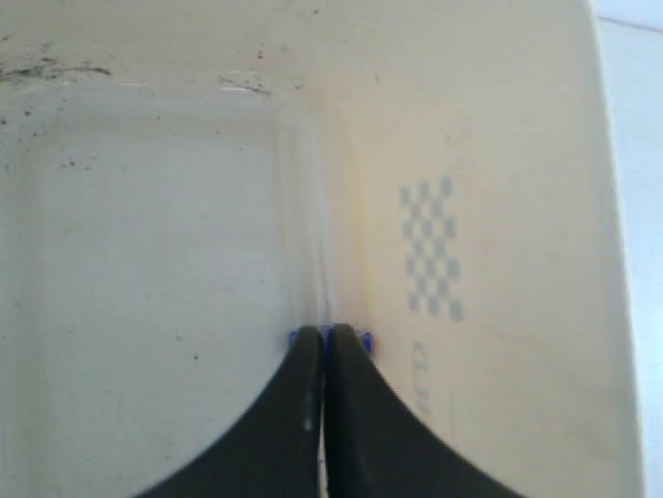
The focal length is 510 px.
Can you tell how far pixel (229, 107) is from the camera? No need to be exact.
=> ~22 cm
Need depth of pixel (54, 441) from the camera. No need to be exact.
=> ~20 cm
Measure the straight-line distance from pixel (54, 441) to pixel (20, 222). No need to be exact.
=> ~9 cm
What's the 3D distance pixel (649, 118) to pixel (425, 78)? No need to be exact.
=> ~19 cm
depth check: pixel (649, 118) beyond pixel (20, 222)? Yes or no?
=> Yes
